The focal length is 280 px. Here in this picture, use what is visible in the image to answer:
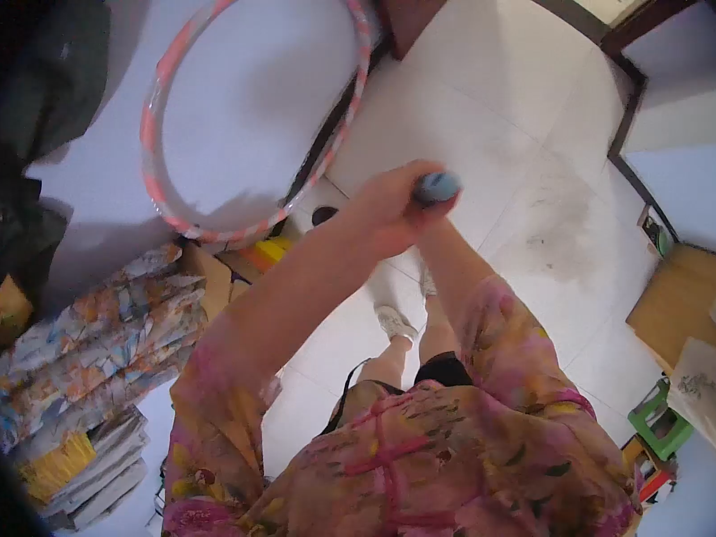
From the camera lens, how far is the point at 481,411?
191 mm

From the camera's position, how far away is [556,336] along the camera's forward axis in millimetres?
1028

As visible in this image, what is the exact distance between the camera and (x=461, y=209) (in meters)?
1.00

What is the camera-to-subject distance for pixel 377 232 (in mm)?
206

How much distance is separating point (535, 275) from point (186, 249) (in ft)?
4.13

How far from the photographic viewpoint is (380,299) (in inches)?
45.99

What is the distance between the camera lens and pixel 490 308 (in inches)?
10.34

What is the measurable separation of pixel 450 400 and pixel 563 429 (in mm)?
120

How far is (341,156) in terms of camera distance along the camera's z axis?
1.05m

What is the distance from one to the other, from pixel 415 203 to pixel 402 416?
20.0 centimetres

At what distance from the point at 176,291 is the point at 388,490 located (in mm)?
578

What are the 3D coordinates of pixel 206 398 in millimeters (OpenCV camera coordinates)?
(-121, 99, 173)

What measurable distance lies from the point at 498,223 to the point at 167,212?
3.631 feet

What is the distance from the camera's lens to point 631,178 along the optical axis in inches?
28.77

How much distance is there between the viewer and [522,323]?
238 millimetres

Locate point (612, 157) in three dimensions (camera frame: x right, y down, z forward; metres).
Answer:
(1.128, -0.526, 0.755)

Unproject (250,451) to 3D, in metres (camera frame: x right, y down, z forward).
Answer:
(-0.095, 0.150, 0.179)
